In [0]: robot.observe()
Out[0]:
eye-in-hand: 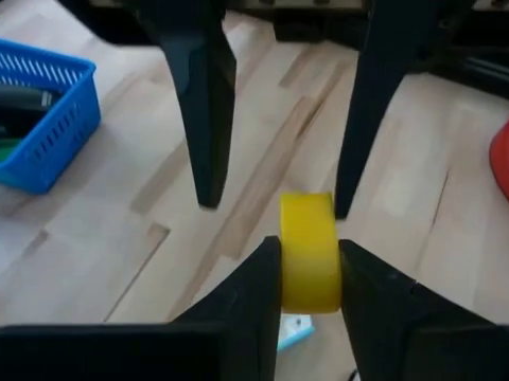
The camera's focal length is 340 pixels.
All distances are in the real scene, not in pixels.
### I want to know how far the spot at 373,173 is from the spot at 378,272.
The actual distance between the spot at 373,173 and the spot at 378,272 is close to 0.24 m.

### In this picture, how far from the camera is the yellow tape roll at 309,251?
The yellow tape roll at 309,251 appears at a camera distance of 0.10 m.

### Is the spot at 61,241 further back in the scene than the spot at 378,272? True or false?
true

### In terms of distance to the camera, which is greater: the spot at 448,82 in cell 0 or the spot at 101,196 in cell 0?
Between the spot at 101,196 in cell 0 and the spot at 448,82 in cell 0, the one that lies farther from the camera is the spot at 448,82 in cell 0.

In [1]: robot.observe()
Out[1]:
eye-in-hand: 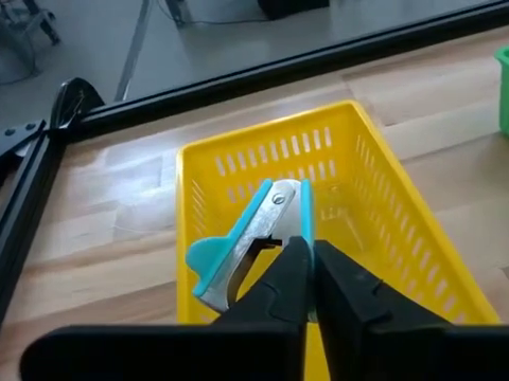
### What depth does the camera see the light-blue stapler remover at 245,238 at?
The light-blue stapler remover at 245,238 has a depth from the camera of 0.12 m.

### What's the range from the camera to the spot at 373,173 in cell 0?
Seen from the camera, the spot at 373,173 in cell 0 lies at a depth of 0.30 m.

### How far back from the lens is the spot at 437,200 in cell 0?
The depth of the spot at 437,200 in cell 0 is 0.29 m.

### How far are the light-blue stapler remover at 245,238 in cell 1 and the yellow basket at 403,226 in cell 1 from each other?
As the crow flies, the light-blue stapler remover at 245,238 in cell 1 to the yellow basket at 403,226 in cell 1 is 0.10 m.

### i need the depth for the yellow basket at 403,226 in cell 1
The distance from the camera to the yellow basket at 403,226 in cell 1 comes out to 0.17 m.

